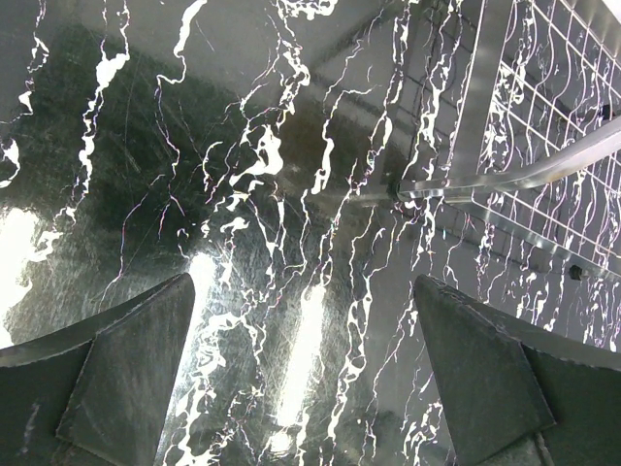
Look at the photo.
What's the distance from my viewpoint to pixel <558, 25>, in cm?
49.7
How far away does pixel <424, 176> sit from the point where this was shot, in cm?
39.9
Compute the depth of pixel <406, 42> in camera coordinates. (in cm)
37.8
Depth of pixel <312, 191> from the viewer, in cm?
33.2
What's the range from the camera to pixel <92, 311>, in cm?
25.2
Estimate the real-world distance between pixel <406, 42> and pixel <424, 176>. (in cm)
13.6
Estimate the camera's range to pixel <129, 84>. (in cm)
25.6
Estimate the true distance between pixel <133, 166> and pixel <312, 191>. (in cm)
14.4
